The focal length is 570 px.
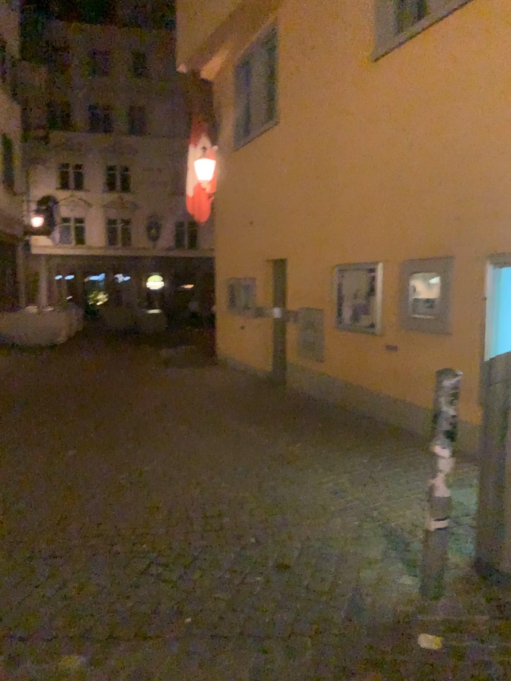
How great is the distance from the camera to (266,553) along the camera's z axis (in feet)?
10.9

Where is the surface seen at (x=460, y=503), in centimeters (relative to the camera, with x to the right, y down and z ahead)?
(131, 108, 362)

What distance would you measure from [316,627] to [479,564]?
0.99 m

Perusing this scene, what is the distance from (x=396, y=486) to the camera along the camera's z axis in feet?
14.4

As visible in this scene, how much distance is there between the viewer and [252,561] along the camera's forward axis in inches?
126

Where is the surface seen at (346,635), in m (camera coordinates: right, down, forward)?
(0.41, 1.35, 2.53)

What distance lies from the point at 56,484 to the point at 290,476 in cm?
186

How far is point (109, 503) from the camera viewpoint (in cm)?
409

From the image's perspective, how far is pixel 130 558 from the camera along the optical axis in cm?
327

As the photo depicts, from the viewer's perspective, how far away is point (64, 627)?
8.57ft

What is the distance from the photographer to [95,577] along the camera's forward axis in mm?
3064

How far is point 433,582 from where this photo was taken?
298 centimetres

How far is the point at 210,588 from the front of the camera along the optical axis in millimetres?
2936

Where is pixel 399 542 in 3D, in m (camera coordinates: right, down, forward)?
(0.88, 1.27, 3.44)
